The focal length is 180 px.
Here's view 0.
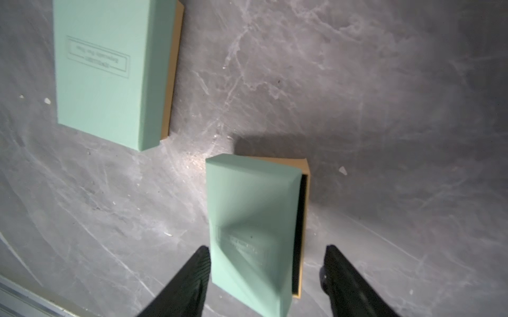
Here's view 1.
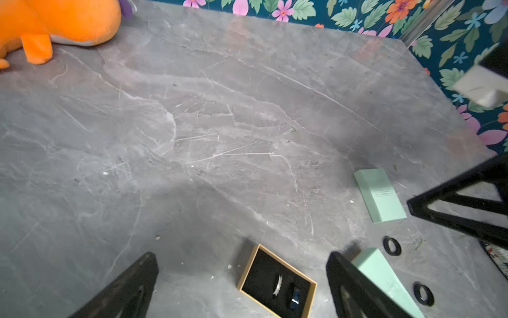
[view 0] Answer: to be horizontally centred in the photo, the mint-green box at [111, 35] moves right.
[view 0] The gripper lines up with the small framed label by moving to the left.
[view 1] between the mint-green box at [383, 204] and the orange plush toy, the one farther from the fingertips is the orange plush toy.
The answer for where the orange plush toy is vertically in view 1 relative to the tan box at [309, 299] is up.
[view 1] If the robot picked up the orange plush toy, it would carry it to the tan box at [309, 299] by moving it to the right in the frame.
